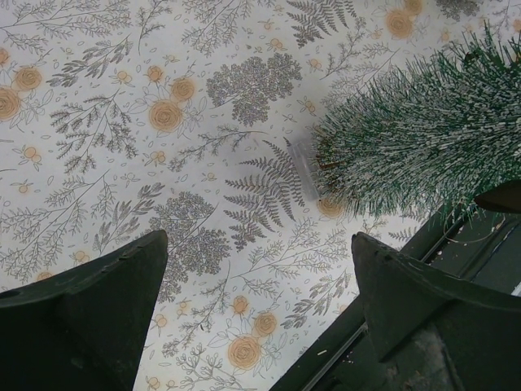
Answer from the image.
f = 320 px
the tree at 427,140 L/R of the fingertips	Right
remaining stroke from fingertips to the tree at 427,140	86 millimetres
